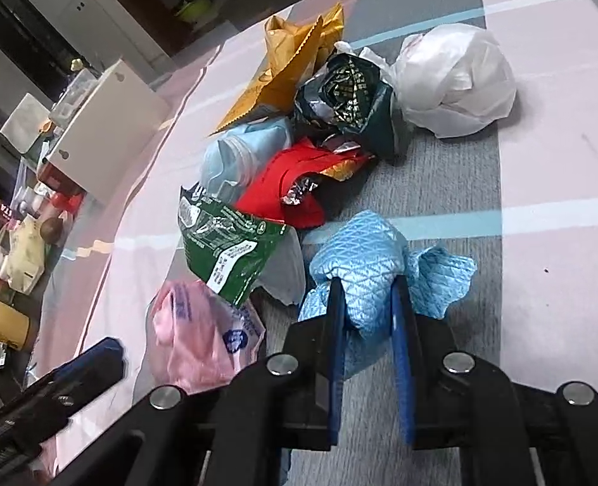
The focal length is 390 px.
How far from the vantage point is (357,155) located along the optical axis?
236mm

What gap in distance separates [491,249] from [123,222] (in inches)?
16.88

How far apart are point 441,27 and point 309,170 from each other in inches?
4.40

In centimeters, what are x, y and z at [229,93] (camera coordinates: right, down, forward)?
(-9.3, -18.2, 45.9)

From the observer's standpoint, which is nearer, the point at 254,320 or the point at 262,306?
the point at 254,320

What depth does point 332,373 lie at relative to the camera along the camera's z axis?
0.272ft

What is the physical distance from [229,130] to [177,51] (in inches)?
116.02

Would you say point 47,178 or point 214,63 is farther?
point 47,178

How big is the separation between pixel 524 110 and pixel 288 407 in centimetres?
21.4

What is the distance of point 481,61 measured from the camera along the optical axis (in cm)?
17.0

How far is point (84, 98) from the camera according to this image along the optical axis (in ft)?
1.62

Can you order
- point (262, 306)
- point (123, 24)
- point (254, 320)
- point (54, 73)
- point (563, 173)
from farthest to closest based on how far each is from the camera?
point (54, 73)
point (123, 24)
point (262, 306)
point (254, 320)
point (563, 173)

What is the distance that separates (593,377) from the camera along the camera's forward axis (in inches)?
4.71

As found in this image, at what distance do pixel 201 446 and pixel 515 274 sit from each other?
15.3 centimetres

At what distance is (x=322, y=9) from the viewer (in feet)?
1.43

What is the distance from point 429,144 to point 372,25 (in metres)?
0.20

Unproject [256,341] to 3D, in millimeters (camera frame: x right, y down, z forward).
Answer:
(-25, 56, 217)

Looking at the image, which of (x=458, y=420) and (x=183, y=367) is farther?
(x=183, y=367)

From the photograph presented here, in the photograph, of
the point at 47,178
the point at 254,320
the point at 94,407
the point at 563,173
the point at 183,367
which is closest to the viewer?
the point at 563,173

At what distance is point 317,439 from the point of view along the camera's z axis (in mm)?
71

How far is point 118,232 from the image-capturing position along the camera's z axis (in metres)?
0.46

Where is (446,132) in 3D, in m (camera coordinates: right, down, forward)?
(0.086, -0.065, 0.211)

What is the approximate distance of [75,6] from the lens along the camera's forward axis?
226.8 centimetres
